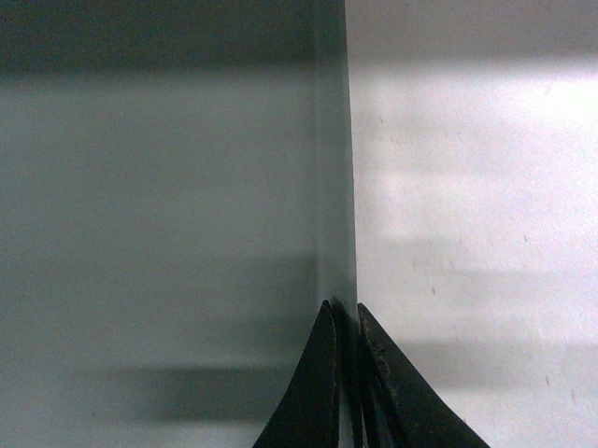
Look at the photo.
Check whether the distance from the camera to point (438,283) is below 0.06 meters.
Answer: no
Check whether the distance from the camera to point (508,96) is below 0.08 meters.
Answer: no
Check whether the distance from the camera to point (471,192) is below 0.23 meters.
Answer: yes
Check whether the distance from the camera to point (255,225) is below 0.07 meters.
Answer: no
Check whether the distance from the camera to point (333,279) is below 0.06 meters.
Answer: no
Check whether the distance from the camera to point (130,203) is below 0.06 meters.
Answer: no
